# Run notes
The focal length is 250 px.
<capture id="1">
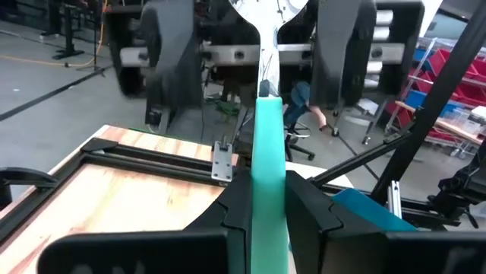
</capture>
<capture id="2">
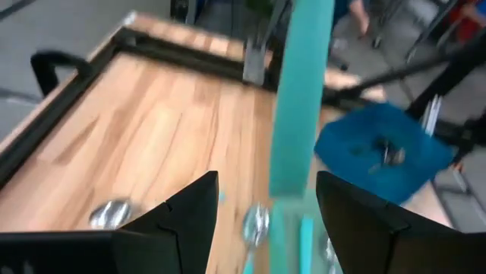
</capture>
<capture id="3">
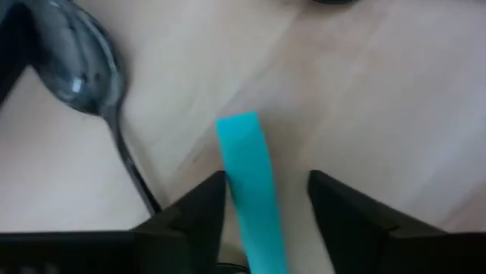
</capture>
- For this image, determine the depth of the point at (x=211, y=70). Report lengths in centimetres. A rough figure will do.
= 10
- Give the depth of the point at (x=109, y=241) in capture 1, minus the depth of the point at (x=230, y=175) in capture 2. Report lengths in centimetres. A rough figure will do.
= -37
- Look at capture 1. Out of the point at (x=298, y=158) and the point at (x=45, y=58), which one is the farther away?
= point at (x=45, y=58)
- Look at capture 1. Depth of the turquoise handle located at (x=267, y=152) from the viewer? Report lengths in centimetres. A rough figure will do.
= 10
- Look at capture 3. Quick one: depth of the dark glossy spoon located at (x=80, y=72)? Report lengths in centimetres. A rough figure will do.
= 9
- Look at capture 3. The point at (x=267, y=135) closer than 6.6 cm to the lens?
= No
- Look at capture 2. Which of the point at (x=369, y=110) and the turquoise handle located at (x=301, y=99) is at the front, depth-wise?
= turquoise handle located at (x=301, y=99)
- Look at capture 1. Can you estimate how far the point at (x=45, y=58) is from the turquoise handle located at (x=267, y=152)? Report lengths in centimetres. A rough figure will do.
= 445
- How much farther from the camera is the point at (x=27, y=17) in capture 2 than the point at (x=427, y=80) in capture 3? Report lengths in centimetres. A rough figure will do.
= 172
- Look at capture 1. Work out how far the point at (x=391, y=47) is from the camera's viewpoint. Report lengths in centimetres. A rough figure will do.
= 14
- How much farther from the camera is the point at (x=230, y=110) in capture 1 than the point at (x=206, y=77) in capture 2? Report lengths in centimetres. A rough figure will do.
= 246
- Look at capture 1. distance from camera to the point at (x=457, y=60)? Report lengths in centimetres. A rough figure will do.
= 50
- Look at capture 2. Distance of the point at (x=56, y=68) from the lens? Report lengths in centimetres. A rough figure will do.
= 44
